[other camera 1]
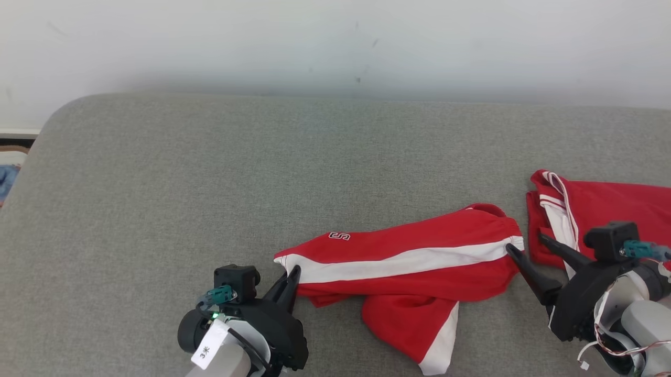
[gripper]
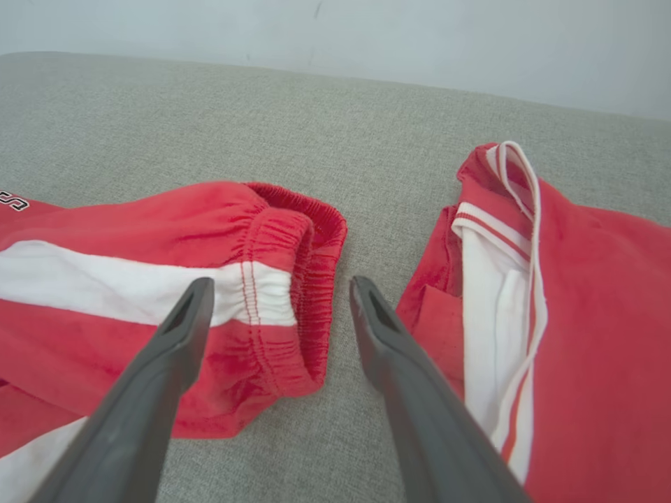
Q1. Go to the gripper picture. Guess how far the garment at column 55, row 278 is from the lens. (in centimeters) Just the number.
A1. 12.6

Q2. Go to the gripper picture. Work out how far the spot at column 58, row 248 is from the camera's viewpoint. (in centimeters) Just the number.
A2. 13.1

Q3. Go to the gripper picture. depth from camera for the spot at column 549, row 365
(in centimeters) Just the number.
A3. 12.6

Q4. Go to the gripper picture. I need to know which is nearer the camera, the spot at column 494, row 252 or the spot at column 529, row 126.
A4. spot at column 494, row 252

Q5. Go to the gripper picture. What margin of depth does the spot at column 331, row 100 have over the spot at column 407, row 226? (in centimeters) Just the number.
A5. 8.8

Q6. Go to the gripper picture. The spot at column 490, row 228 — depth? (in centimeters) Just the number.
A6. 15.7

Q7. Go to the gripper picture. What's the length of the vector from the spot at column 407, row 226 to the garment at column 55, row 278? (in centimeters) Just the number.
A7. 16.8

